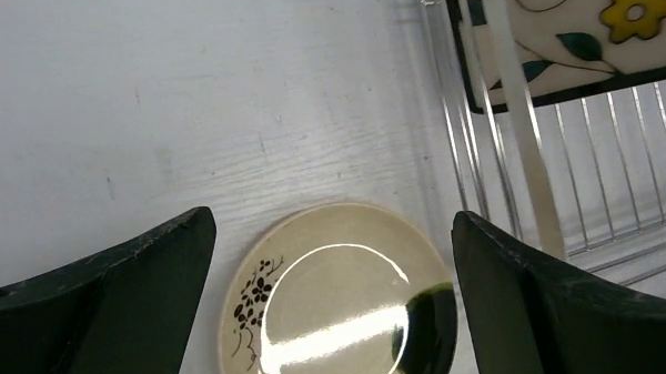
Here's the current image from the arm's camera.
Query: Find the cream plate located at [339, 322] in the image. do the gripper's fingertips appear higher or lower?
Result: The gripper's fingertips are higher in the image.
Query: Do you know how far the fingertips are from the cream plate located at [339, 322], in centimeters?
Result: My estimate: 14.7 centimeters.
